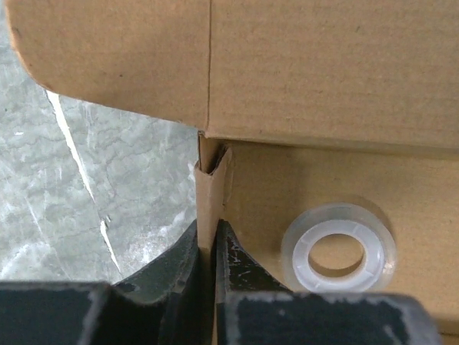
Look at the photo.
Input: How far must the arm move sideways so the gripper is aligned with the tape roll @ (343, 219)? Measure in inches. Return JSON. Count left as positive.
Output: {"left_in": -2.3}
